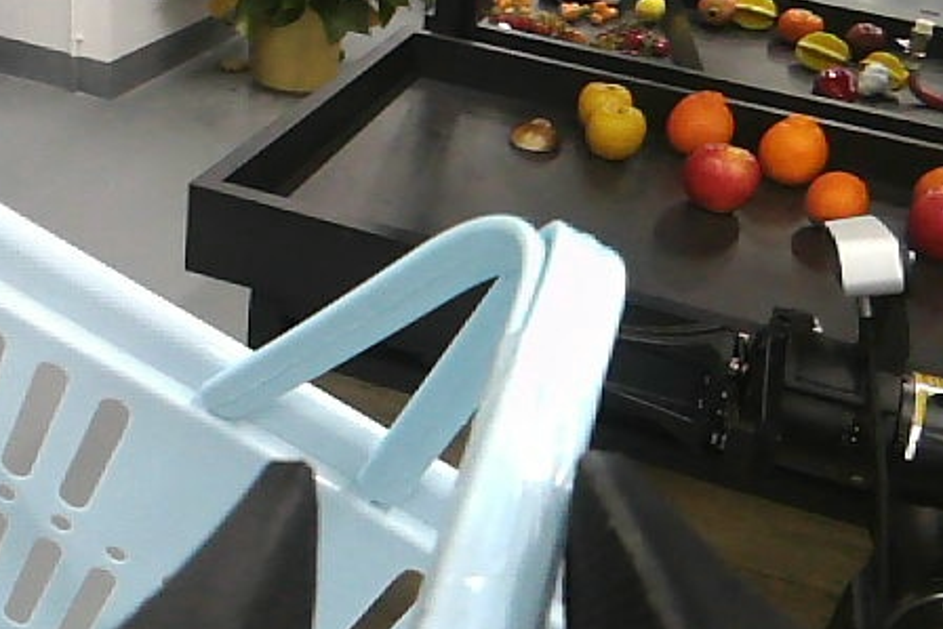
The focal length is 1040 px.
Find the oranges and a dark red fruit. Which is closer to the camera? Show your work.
Oranges: pixel (792, 150), depth ≈ 140.7 cm
Dark red fruit: pixel (866, 36), depth ≈ 203.1 cm
Comparison: 140.7 < 203.1
Closer: oranges
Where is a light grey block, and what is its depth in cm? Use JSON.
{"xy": [870, 253], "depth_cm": 43.5}
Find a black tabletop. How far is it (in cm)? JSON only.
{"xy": [432, 154], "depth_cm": 134.6}
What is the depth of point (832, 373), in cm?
45.2
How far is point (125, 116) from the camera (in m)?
2.92
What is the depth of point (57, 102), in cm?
292.6
